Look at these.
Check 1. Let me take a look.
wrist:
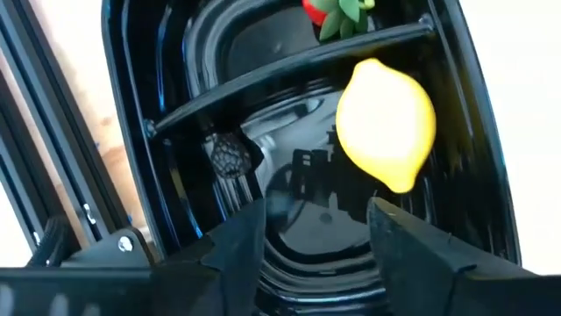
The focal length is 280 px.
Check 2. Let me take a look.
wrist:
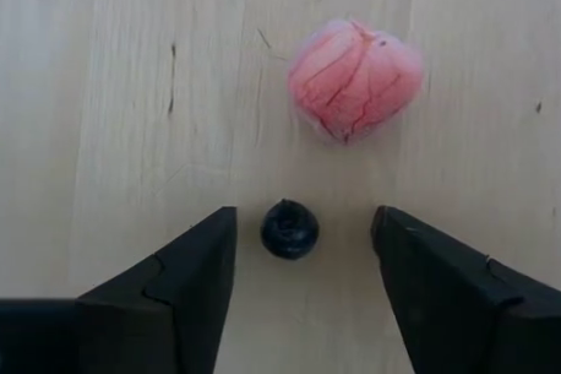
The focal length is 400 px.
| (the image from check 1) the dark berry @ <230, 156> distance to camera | 16cm |
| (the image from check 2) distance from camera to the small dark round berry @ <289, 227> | 10cm |
